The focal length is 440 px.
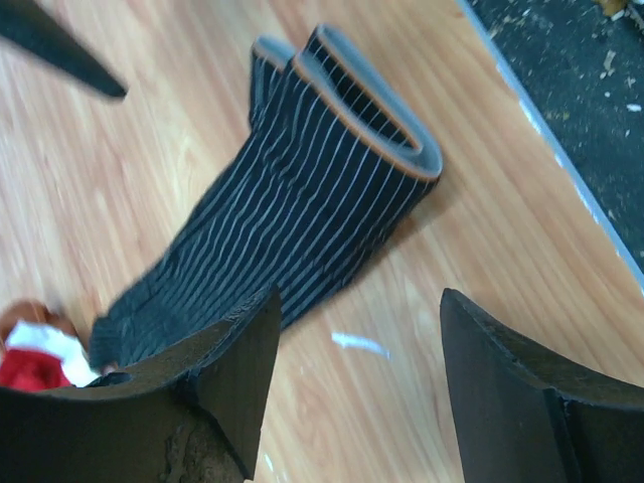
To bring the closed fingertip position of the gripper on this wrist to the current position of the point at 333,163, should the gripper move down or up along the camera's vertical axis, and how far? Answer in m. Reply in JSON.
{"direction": "up", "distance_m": 0.047}

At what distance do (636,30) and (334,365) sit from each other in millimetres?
176

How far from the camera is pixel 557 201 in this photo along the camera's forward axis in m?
0.133

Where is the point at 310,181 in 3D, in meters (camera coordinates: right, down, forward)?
(-0.004, -0.024, 0.174)

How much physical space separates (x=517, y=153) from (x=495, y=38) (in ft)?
0.172

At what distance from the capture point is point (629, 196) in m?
0.136

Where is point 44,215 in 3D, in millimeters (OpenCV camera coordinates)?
(-269, -25, 450)

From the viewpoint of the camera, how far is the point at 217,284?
235 mm

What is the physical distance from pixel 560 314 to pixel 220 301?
0.166 m

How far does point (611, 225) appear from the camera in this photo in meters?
0.131

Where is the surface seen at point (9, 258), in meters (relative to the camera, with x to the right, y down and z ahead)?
(-0.363, 0.020, 0.542)

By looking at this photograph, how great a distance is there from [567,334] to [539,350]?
0.057 meters

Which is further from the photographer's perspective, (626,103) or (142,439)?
(626,103)

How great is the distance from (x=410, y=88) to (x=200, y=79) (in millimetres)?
141

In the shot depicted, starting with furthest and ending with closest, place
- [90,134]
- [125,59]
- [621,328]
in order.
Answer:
[90,134]
[125,59]
[621,328]

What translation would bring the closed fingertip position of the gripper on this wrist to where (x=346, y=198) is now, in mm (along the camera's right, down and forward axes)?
(-4, -35, 15)

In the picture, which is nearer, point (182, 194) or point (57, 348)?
point (182, 194)

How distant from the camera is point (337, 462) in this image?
0.695 ft

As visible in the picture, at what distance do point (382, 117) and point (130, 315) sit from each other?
0.716 ft

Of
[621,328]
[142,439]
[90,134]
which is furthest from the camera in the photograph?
[90,134]

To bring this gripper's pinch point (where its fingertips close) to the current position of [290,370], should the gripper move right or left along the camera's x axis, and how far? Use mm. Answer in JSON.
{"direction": "left", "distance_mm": 30}

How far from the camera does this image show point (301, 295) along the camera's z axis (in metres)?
0.200

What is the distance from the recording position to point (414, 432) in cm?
18.0

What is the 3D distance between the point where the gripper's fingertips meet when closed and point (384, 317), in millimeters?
41

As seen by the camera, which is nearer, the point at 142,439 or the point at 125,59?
the point at 142,439

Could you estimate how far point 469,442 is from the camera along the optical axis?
106 mm

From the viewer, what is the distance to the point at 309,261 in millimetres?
191
